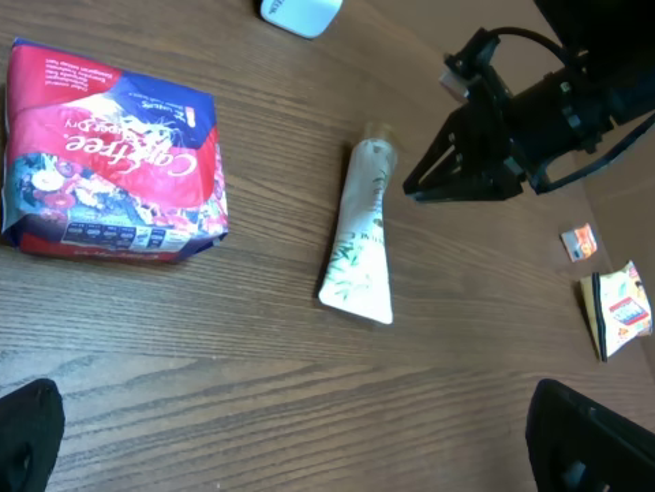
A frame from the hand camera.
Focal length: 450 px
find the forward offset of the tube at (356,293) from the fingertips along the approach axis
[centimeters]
Approximately 27.0 cm.
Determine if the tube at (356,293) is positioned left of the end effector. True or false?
false
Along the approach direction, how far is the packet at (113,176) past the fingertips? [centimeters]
Roughly 17.8 cm.
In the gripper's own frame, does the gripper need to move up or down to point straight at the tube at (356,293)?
Shift down.
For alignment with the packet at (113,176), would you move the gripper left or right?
I'm going with left.
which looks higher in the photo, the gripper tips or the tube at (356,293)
The tube at (356,293) is higher in the photo.
